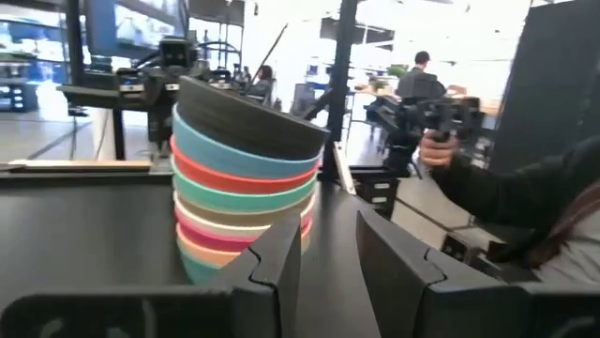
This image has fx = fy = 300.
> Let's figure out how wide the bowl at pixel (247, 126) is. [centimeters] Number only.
4.0
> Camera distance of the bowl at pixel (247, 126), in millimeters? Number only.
247
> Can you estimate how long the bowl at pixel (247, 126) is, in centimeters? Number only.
13.2
